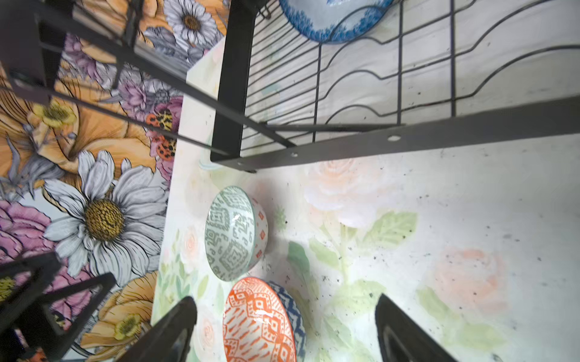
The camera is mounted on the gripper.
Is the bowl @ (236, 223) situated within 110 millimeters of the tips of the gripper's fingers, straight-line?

no

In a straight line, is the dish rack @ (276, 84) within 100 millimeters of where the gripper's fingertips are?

no

